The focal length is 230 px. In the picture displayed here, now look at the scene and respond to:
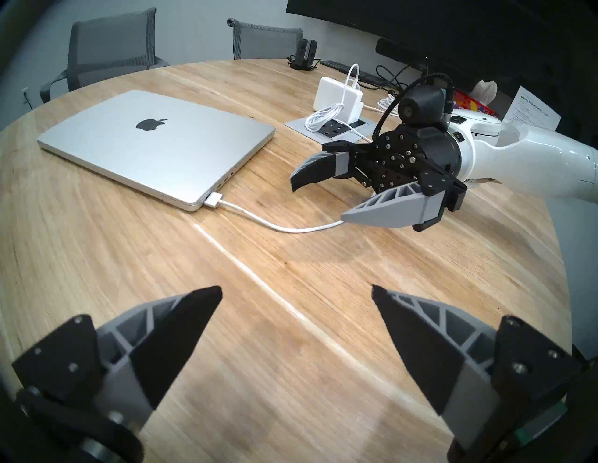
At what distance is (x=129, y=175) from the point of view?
0.22 meters

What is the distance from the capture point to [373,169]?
24.8cm

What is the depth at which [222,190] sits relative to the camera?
0.26 m

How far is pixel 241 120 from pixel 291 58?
0.73 m

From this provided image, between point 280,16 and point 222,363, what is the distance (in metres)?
1.71

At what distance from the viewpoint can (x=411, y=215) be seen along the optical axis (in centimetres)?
16.8

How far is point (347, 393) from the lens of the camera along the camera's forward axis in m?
0.14

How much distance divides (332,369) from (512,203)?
567 millimetres

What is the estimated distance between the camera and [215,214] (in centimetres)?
22.9

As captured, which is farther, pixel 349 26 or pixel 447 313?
pixel 349 26

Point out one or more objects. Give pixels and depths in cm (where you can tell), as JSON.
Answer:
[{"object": "flat connector", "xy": [213, 199], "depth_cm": 22.9}, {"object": "silver MacBook", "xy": [155, 142], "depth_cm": 26.7}, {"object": "charging cable", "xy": [275, 226]}]

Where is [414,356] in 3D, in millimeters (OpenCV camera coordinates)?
(41, 44, 74)

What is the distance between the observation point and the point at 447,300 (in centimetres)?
21.7

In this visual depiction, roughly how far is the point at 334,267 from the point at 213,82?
1.854 feet

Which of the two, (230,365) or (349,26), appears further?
(349,26)

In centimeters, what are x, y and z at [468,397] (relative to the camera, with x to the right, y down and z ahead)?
(4.5, 4.5, 4.8)

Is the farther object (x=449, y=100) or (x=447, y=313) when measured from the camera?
(x=449, y=100)

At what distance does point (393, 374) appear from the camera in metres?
0.16
